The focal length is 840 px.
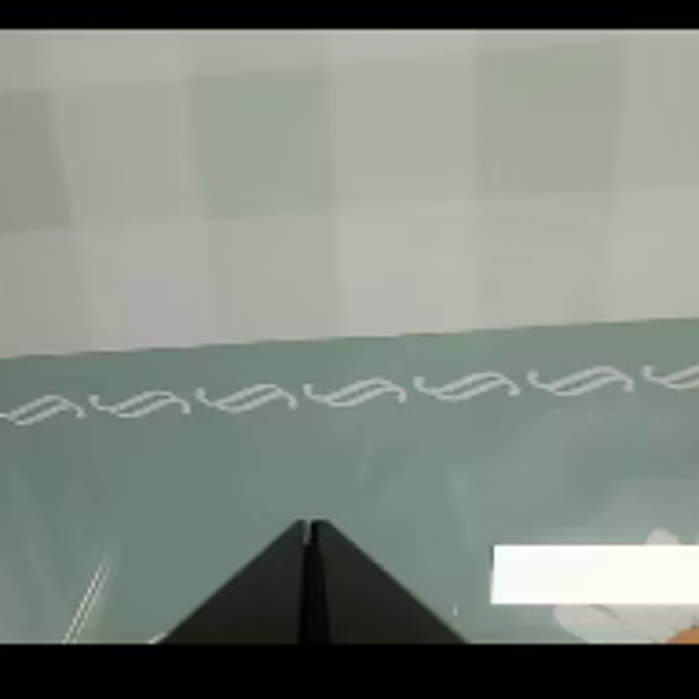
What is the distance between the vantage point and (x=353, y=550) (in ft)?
0.566

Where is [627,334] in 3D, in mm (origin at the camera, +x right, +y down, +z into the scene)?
(89, -5, 276)

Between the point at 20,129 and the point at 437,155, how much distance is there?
12.5cm

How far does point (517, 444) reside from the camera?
291mm

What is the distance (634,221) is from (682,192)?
0.050 ft

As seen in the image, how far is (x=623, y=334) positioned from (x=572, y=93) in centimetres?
7.8

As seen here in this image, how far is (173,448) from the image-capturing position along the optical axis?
11.45 inches

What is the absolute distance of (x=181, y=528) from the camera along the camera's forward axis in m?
0.303

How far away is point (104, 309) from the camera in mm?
271

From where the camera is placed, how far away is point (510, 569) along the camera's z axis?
12.21 inches

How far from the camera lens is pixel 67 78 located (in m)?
0.243

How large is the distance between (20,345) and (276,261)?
9.1cm

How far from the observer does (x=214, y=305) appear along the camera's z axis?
271mm

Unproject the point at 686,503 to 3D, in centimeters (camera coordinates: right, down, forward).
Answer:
(11.7, 5.4, 29.9)

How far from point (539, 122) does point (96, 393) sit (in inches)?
6.54

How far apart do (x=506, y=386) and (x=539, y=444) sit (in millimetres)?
26

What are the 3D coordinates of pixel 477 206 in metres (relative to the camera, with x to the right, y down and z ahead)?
(0.039, -0.043, 0.260)

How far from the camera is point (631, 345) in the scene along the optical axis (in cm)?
27.7
